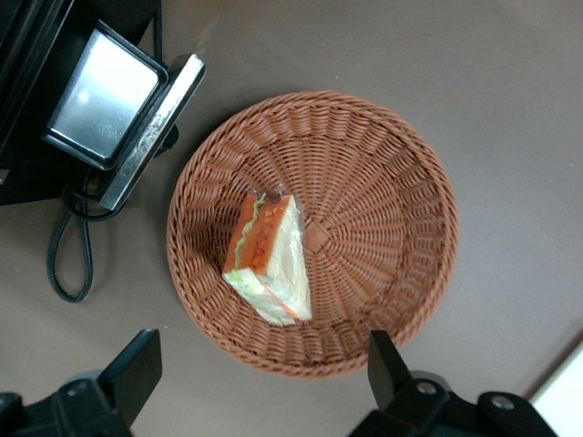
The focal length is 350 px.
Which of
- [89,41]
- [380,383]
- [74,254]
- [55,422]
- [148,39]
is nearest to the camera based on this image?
[55,422]

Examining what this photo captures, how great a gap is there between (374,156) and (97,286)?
0.34 metres

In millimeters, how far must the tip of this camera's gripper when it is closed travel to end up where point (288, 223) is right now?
174

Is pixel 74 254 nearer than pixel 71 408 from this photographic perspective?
No

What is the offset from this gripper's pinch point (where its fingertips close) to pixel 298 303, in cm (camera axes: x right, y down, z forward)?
(1.6, 2.5, 17.9)

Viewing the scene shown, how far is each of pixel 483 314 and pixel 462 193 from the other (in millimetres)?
156

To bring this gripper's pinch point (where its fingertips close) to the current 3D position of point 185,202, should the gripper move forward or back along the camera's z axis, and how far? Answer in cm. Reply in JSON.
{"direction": "forward", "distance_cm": 17.4}

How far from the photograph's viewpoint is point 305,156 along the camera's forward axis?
0.38 meters

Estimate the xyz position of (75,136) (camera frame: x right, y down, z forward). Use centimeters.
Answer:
(-19.8, -7.9, 31.7)

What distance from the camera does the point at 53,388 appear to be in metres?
0.41

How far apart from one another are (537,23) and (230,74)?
344 mm

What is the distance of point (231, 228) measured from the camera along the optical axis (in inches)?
15.14

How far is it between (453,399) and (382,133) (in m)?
0.29

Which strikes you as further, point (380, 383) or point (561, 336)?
point (561, 336)

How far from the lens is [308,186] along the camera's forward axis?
0.38 metres

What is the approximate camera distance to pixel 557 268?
1.432 ft

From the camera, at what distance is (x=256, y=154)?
37.8 cm

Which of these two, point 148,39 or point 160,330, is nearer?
point 148,39

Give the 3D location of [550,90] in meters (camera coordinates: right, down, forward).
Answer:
(0.294, -0.152, 0.402)

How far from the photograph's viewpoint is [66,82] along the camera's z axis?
29.4 centimetres

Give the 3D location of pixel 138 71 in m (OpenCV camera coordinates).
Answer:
(-0.142, -0.138, 0.319)

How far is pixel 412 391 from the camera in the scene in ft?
0.34

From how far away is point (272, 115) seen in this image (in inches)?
13.25

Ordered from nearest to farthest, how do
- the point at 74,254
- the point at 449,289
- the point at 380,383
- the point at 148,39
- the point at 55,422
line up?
the point at 55,422 < the point at 380,383 < the point at 148,39 < the point at 74,254 < the point at 449,289

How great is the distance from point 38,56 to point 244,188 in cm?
20.0

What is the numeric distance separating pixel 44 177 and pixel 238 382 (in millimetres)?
305

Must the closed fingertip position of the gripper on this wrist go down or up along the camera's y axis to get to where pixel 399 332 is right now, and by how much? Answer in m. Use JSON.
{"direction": "down", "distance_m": 0.063}
